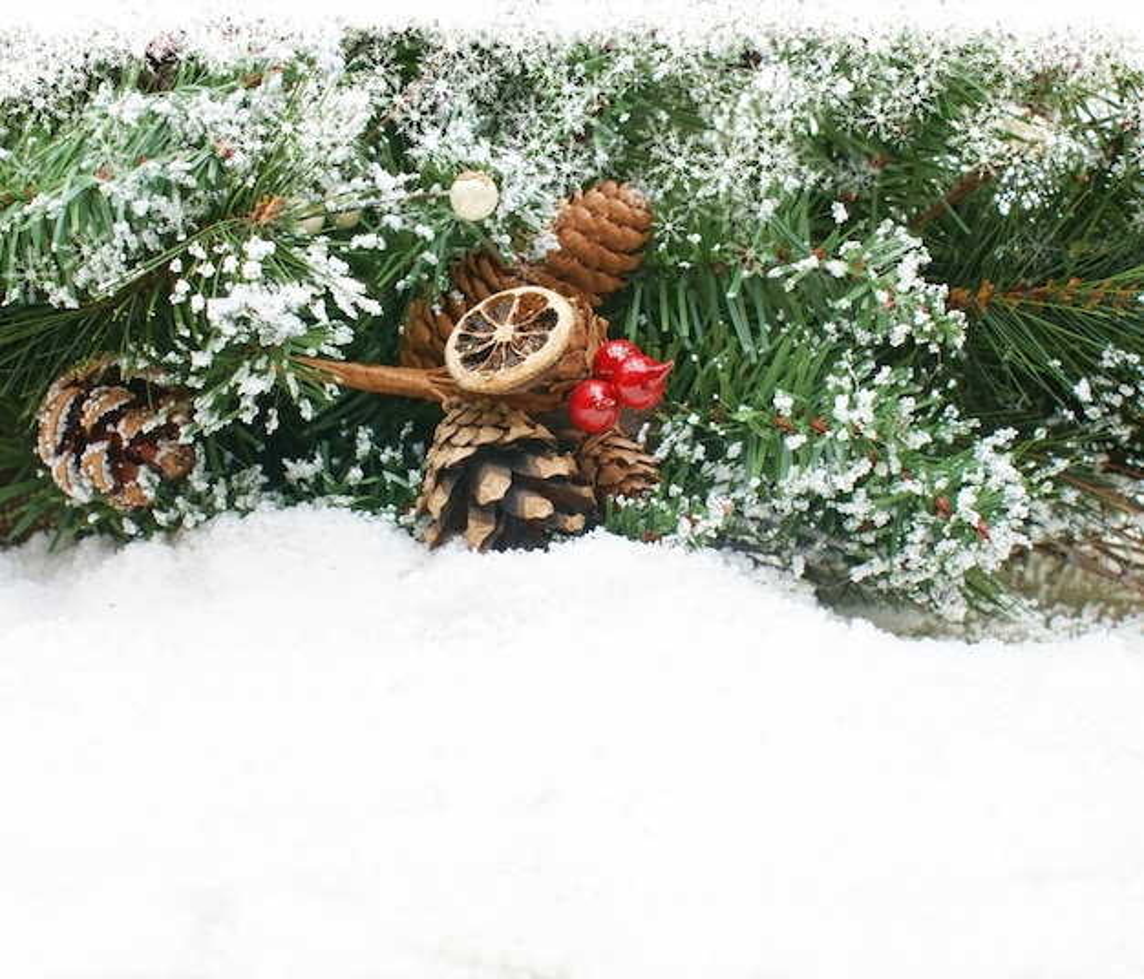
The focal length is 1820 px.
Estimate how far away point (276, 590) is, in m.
0.533
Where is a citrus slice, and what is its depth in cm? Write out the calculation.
Pixel: (508, 340)
Edges: (450, 373), (571, 304)
Apparent size = sqrt((571 - 450)^2 + (373 - 304)^2) = 139 px
Real size: about 4.1 cm
Distance from the camera = focal length * real size / apparent size = 1820 * 4.1 / 139 = 53.7 cm
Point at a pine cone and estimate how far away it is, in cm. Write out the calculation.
Pixel: (499, 479)
Edges: (430, 448), (583, 517)
Apparent size = sqrt((583 - 430)^2 + (517 - 448)^2) = 168 px
Real size: about 5.0 cm
Distance from the camera = focal length * real size / apparent size = 1820 * 5.0 / 168 = 54.2 cm
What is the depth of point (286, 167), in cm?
50.9
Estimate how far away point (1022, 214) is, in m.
0.580
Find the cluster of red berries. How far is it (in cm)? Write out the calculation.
Pixel: (616, 386)
Edges: (572, 419), (669, 360)
Apparent size = sqrt((669 - 572)^2 + (419 - 360)^2) = 114 px
Real size: about 3.4 cm
Distance from the camera = focal length * real size / apparent size = 1820 * 3.4 / 114 = 54.3 cm
